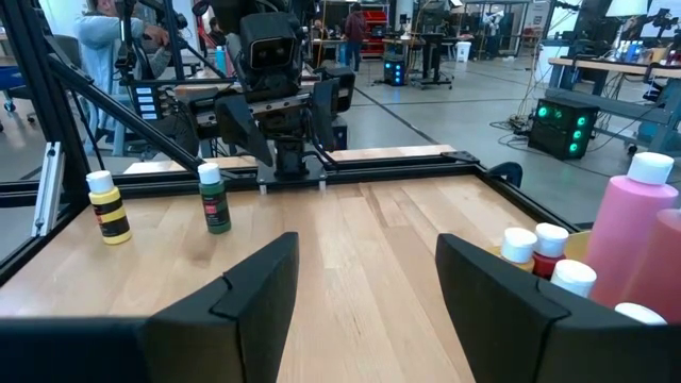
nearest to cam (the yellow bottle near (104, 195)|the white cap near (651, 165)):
white cap
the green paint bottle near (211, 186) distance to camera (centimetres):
47.3
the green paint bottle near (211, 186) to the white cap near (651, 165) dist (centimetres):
48.4
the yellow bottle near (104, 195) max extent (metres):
0.103
